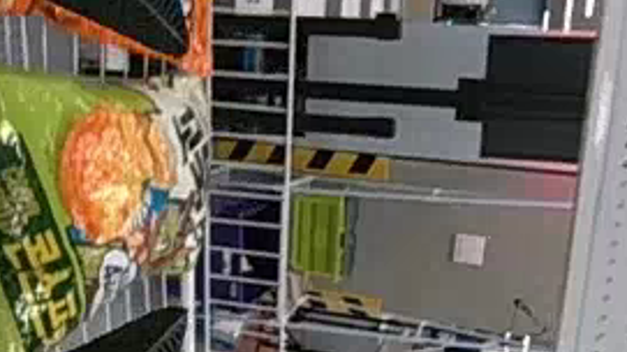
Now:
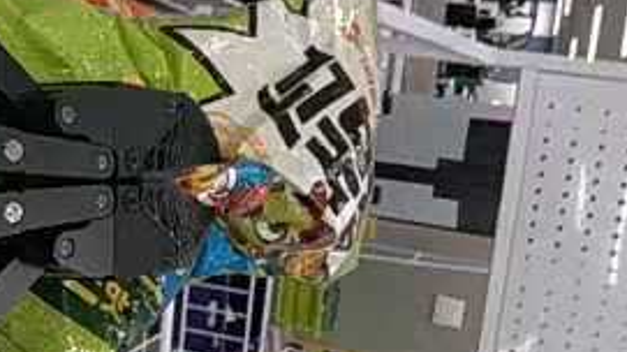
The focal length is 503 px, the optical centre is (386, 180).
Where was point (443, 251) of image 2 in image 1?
[460, 186]
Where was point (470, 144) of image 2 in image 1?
[492, 62]
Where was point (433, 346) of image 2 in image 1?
[456, 284]
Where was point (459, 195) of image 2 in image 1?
[483, 117]
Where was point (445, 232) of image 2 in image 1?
[463, 167]
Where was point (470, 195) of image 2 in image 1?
[496, 117]
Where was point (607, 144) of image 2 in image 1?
out of view
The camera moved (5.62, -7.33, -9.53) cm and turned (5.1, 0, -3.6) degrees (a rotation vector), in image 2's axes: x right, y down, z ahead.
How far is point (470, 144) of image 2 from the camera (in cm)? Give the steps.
Same point in image 1: (492, 62)
Lens distortion: small
With the camera's turn undone = (492, 62) rotated by (-5.1, 0, 3.6) degrees = (496, 115)
Disparity in y = 115 - 144 = -29 px
Pixels from centre = 115 - 180 = -65 px
Depth = (focal length · move down - pixels from centre · move ahead) / disparity = (503 · (-7.33) - (-65) · (-9.53)) / (-29) = (-3686.99 - 619.45) / (-29) = -4306.44 / (-29) = 148.5 cm
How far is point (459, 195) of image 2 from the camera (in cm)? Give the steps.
Same point in image 1: (483, 117)
Lens distortion: small
With the camera's turn undone = (483, 117) rotated by (-5.1, 0, 3.6) degrees = (485, 168)
Disparity in y = 168 - 195 = -27 px
Pixels from centre = 168 - 180 = -12 px
Depth = (focal length · move down - pixels from centre · move ahead) / disparity = (503 · (-7.33) - (-12) · (-9.53)) / (-27) = (-3686.99 - 114.36) / (-27) = -3801.35 / (-27) = 140.8 cm
